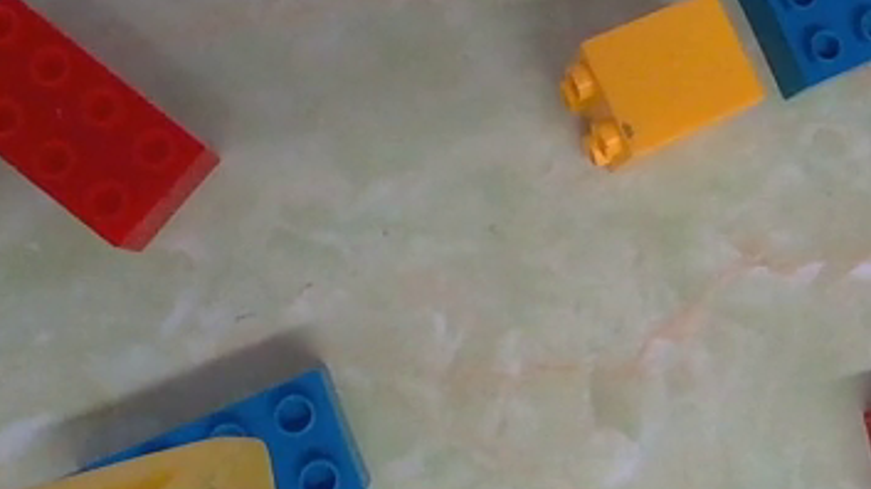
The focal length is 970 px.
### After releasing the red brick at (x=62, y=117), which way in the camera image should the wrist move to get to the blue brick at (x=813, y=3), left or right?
Right.

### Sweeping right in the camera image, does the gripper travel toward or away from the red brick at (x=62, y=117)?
Away from.

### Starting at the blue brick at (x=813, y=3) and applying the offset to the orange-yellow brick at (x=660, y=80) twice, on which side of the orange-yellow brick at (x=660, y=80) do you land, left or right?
Left.

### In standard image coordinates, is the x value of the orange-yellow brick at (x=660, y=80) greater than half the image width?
Yes.

